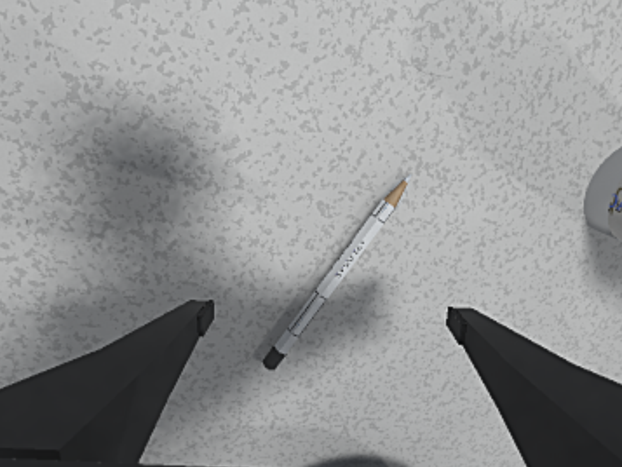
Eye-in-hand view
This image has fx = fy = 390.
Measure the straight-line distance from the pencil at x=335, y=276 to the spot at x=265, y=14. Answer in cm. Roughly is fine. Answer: 11 centimeters.
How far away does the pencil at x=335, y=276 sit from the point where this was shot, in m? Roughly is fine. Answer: 0.19 meters.
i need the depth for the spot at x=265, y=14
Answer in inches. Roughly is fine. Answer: 6 inches.
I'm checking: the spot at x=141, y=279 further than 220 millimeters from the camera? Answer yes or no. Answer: No.
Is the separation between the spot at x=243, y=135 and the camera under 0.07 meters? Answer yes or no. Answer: No.
